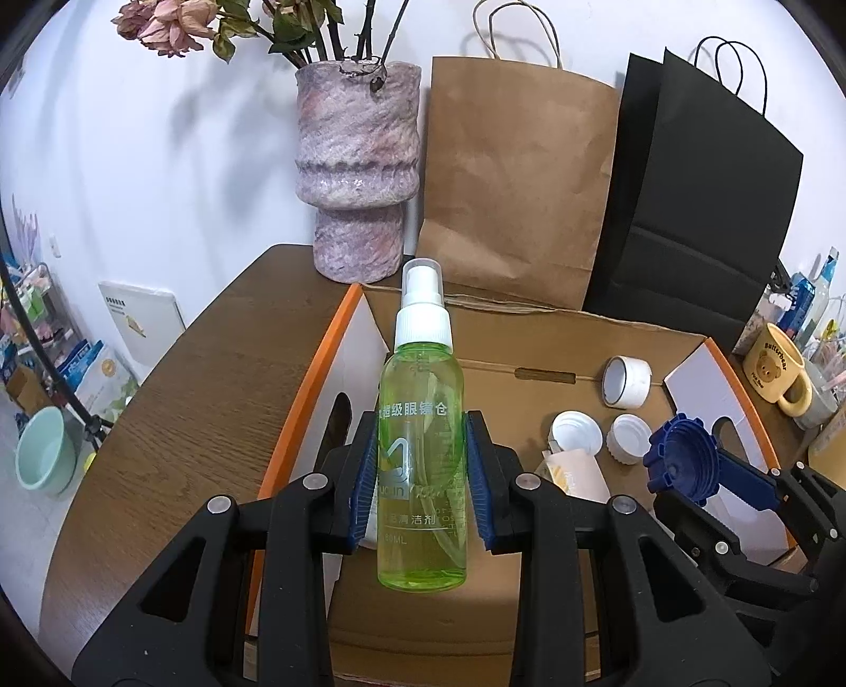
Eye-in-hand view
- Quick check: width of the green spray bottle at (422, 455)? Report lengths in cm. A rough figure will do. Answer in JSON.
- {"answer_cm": 3}
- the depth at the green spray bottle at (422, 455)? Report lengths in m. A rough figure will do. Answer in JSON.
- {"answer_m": 0.10}
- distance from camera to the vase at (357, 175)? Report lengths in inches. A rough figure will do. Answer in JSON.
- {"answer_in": 10}
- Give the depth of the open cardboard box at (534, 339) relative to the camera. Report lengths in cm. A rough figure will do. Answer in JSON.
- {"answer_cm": 25}
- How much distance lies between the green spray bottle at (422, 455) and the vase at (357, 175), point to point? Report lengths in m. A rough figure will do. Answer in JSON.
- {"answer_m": 0.26}
